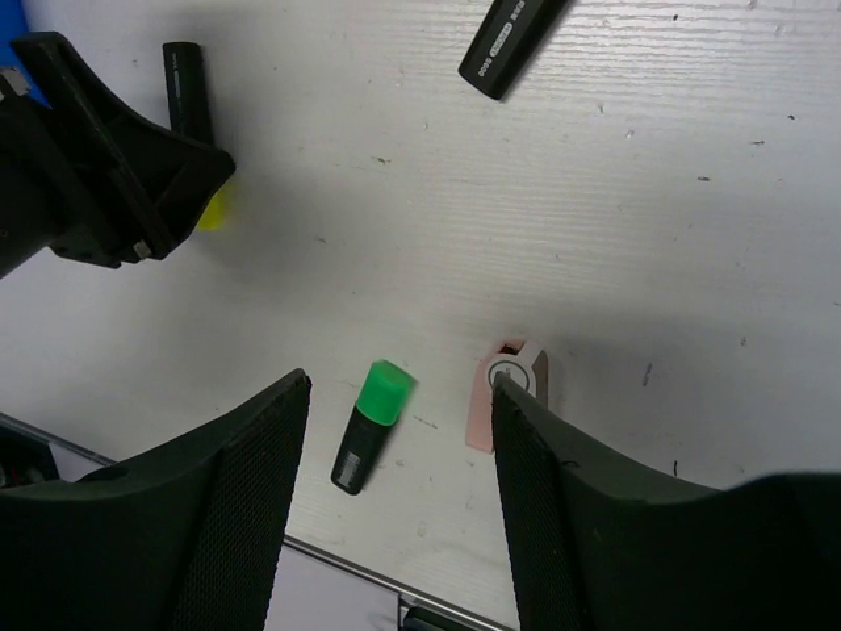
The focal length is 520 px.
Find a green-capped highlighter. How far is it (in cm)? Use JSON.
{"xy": [369, 426], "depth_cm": 31.6}
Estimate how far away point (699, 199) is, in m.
0.21
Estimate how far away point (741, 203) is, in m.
0.21
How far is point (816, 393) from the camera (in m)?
0.22
